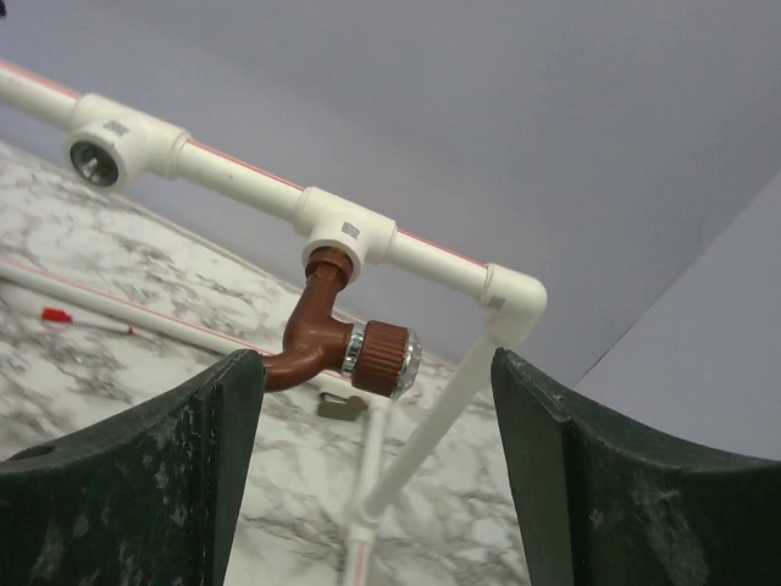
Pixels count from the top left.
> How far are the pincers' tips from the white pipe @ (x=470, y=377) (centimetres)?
23.7
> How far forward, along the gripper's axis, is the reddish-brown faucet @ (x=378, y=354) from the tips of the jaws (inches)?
1.9
